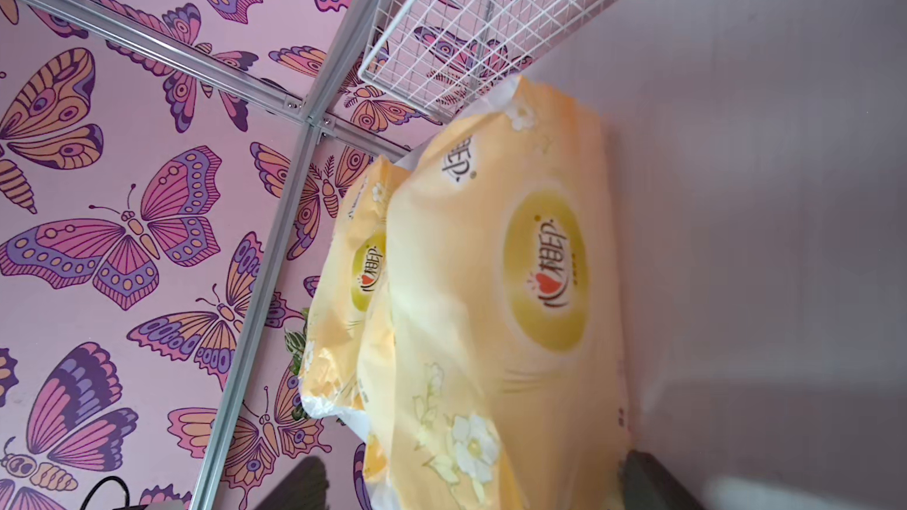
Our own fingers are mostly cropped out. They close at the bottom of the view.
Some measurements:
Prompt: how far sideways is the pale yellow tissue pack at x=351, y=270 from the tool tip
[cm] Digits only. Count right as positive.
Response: -6.6

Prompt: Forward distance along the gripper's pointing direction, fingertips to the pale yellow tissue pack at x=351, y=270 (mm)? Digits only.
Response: 116

